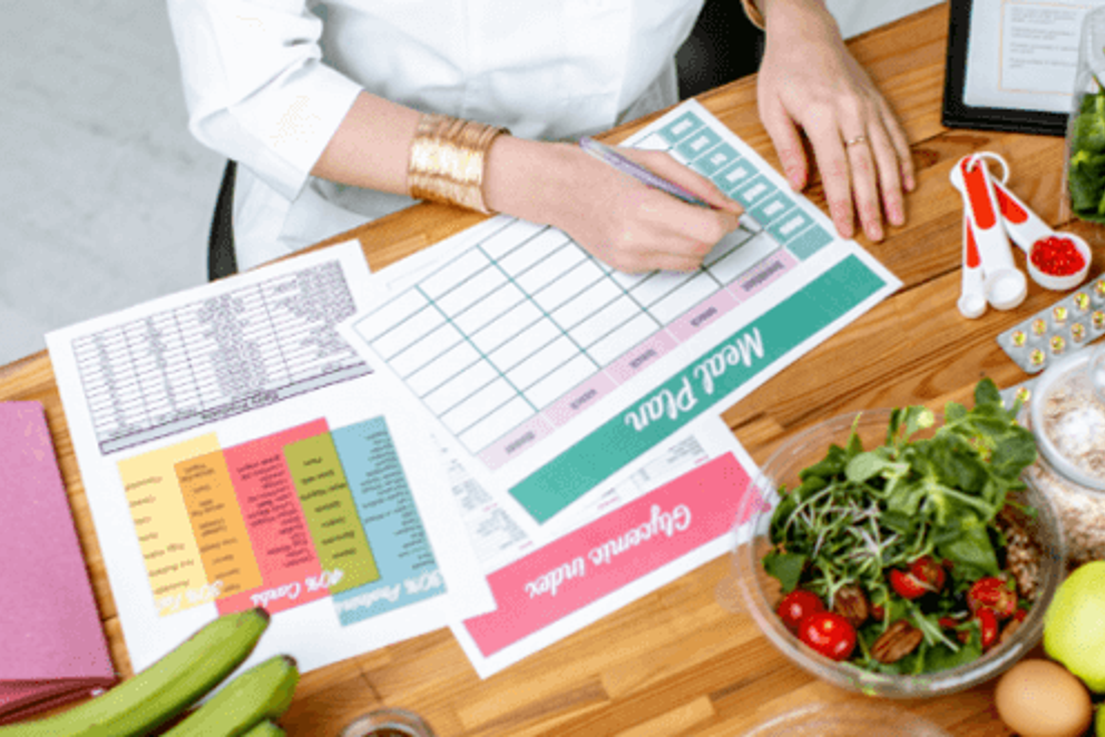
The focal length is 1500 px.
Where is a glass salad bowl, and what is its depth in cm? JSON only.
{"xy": [943, 595], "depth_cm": 82.3}
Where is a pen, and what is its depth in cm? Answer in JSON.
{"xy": [647, 177], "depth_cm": 103.3}
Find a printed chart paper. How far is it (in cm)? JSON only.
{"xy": [607, 332], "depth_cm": 100.8}
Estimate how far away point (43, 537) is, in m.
0.939
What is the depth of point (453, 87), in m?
1.189
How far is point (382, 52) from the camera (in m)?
1.155
